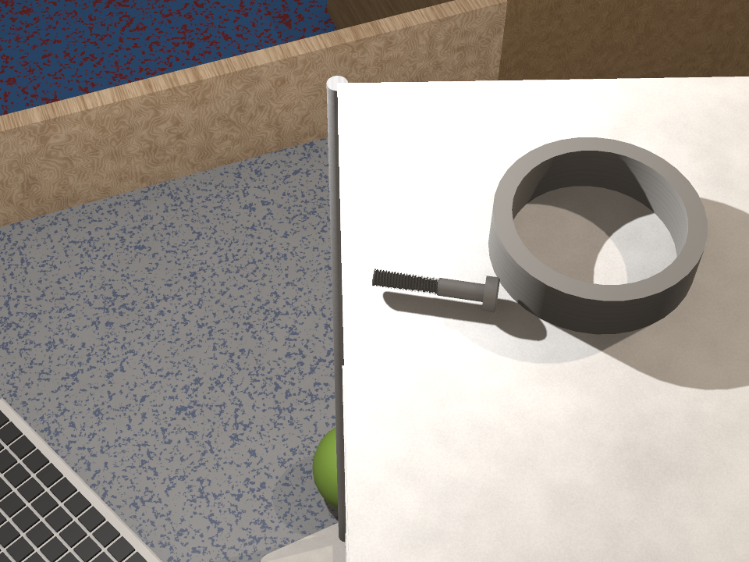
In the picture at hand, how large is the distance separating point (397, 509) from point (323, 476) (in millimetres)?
527

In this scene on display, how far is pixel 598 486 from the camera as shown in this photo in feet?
1.601

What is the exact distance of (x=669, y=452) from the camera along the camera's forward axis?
19.59 inches

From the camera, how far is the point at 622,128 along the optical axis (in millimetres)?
606

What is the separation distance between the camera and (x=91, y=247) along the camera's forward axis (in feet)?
3.977

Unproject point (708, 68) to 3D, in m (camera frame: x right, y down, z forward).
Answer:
(0.583, -0.370, 2.177)

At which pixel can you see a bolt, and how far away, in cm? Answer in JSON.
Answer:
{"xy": [442, 287], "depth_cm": 53.3}

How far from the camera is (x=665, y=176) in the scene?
55.5cm

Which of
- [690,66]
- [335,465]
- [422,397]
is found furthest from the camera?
[690,66]

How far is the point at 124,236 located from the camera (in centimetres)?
122.1

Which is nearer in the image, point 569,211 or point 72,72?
point 569,211

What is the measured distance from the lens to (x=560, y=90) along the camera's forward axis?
62.1 centimetres

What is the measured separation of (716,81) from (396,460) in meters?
0.270

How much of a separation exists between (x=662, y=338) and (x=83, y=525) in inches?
24.79

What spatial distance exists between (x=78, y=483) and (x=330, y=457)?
0.218 metres

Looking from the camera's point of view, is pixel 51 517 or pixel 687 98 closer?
pixel 687 98

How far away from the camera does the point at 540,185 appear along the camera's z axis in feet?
1.878

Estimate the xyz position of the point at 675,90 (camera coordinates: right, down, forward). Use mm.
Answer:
(150, -95, 622)
